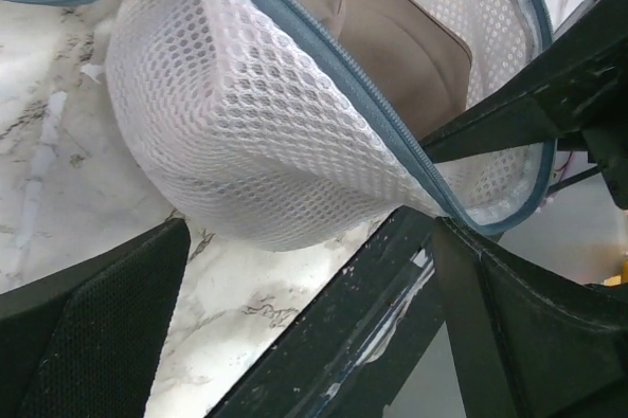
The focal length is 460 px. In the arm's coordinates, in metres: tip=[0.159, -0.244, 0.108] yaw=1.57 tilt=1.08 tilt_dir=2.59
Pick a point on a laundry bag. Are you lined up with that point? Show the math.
Laundry bag: pixel (319, 31)
Going straight down, the gripper lands at: (269, 220)
Gap right in the image ~ -0.023 m (measured in the arm's xy plane; from this camera angle, the point appears right of the landing spot)
Gap up in the image ~ 0.053 m
Image right, in the arm's axes = (cos(yaw), sin(yaw)) = (cos(1.57), sin(1.57)) = (0.001, 1.000)
Image up, in the arm's axes = (-sin(yaw), cos(yaw)) = (-1.000, 0.001)
Move = gap right * image right + gap up * image up = -0.023 * (0.001, 1.000) + 0.053 * (-1.000, 0.001) = (-0.053, -0.023) m
Target = tip + move = (0.159, -0.244) + (-0.053, -0.023) = (0.106, -0.267) m
Length of the move = sqrt((-0.053)**2 + (-0.023)**2) = 0.058 m
Lined up (within 0.02 m)? 0.058 >= 0.02, so no
